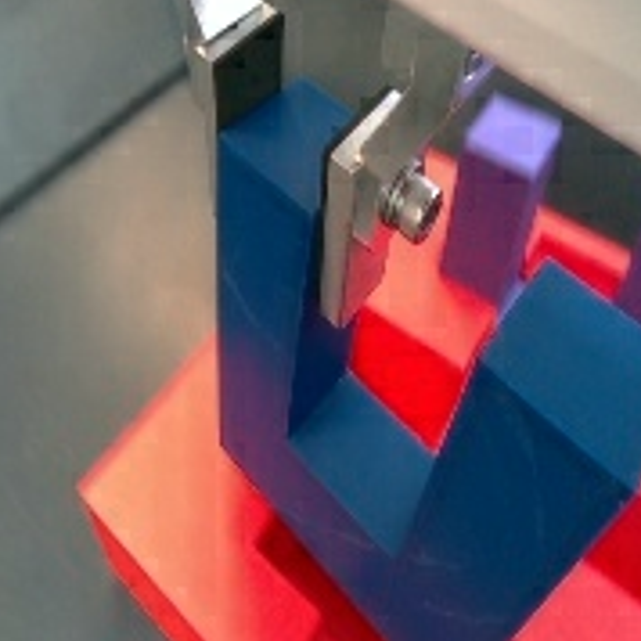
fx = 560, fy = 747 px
### Tell me the distance from the viewpoint to point (549, 487).
0.106 meters.

### Quick one: depth of point (63, 138)?
0.403 meters.

### Give me the range from the camera to point (225, 336).
0.165 meters.

